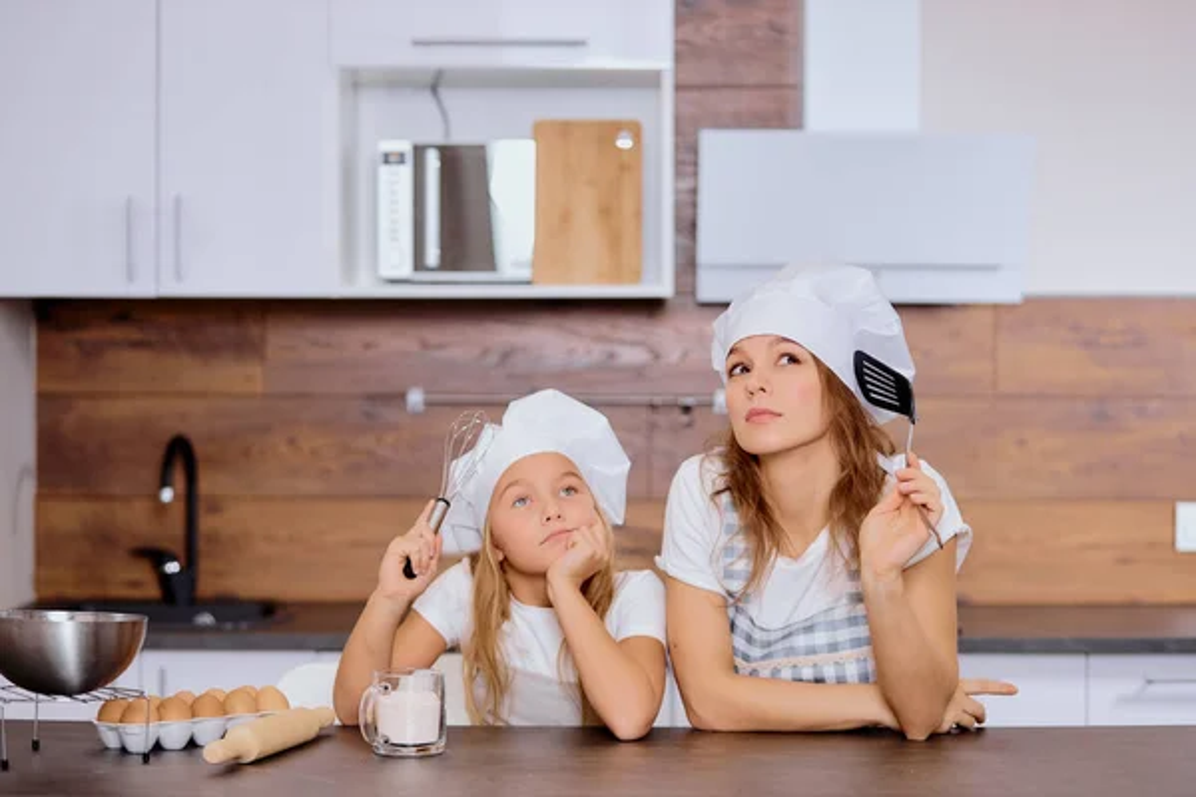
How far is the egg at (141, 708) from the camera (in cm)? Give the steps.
Edge pixels: (119, 719), (159, 715)
Actual size ~ 4.2 cm
Apparent size = sqrt((159 - 119)**2 + (719 - 715)**2) = 40 px
Focal length ~ 1460 px
Depth = focal length * actual size / apparent size = 1460 * 4.2 / 40 = 153.3 cm
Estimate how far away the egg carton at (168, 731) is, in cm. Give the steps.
Edge pixels: (94, 723), (261, 715)
Actual size ~ 17.4 cm
Apparent size = sqrt((261 - 94)**2 + (723 - 715)**2) = 167 px
Depth = focal length * actual size / apparent size = 1460 * 17.4 / 167 = 152.1 cm
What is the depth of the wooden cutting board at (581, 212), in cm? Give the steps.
Edge pixels: (587, 119), (587, 285)
Actual size ~ 34.2 cm
Apparent size = 285 - 119 = 166 px
Depth = focal length * actual size / apparent size = 1460 * 34.2 / 166 = 300.8 cm
